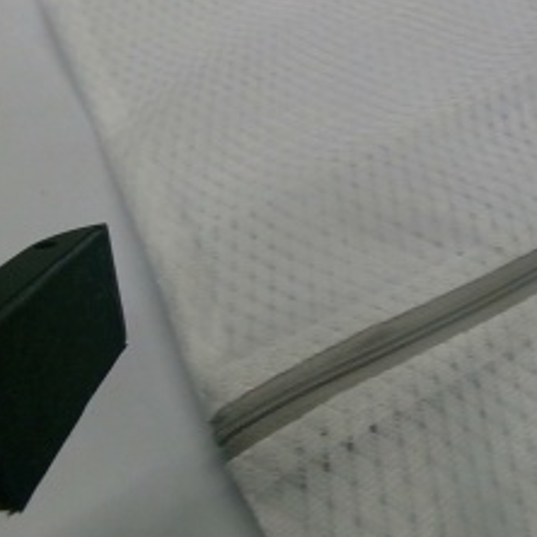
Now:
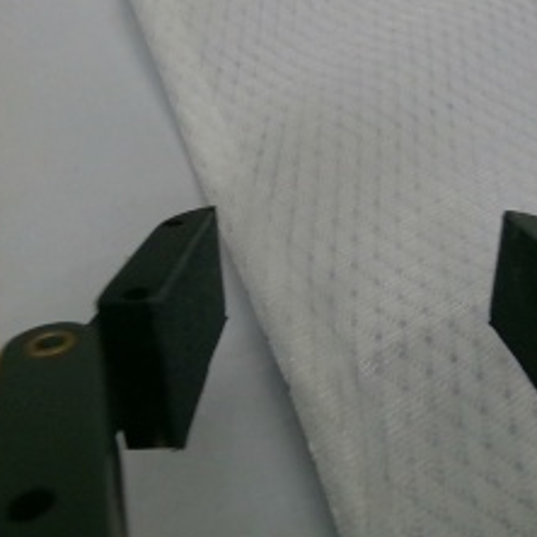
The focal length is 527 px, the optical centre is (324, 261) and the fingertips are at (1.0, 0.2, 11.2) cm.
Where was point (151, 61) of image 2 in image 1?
[66, 62]
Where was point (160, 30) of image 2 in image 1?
[71, 37]
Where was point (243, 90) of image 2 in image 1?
[135, 74]
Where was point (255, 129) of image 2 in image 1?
[143, 99]
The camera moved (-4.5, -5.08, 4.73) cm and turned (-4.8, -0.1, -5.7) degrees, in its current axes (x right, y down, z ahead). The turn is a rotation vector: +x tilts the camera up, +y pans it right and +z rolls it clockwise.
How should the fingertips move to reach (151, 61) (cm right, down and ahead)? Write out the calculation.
Same point in image 1: (66, 62)
Lens distortion: small
Without the rotation = (66, 62) rotated by (4.8, 0.1, 5.7) degrees = (81, -16)
Disparity in y = -16 − 61 = -77 px
Pixels from centre = -16 − 261 = -277 px
Depth = (focal length × move down − pixels from centre × move ahead) ÷ disparity = (527 × (-5.08) − (-277) × 4.73) ÷ (-77) = (-2677.16 − (-1310.21)) ÷ (-77) = -1366.95 ÷ (-77) = 17.8 cm
Right of the camera = (x − centre x) × depth ÷ focal length = (151 − 324) × 17.8 ÷ 527 = -5.8 cm
Down from the camera = (y − centre y) × depth ÷ focal length = (61 − 261) × 17.8 ÷ 527 = -6.8 cm
Offset = (right, down, depth) − fingertips = (-5.8, -6.8, 17.8) − (1.0, 0.2, 11.2) = (-6.8, -7.0, 6.6) cm
Is that point where the fingertips would close? no
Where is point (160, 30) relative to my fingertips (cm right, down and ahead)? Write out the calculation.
Same point in image 1: (71, 37)
Lens distortion: small
Without the rotation = (71, 37) rotated by (4.8, 0.1, 5.7) degrees = (88, -42)
Disparity in x = 88 − 160 = -72 px
Pixels from centre = 88 − 324 = -236 px
Depth = (focal length × move right − pixels from centre × move ahead) ÷ disparity = (527 × (-4.5) − (-236) × 4.73) ÷ (-72) = (-2371.5 − (-1116.28)) ÷ (-72) = -1255.22 ÷ (-72) = 17.4 cm
Right of the camera = (x − centre x) × depth ÷ focal length = (160 − 324) × 17.4 ÷ 527 = -5.4 cm
Down from the camera = (y − centre y) × depth ÷ focal length = (30 − 261) × 17.4 ÷ 527 = -7.6 cm
Offset = (right, down, depth) − fingertips = (-5.4, -7.6, 17.4) − (1.0, 0.2, 11.2) = (-6.4, -7.8, 6.2) cm
Is that point where the fingertips would close? no
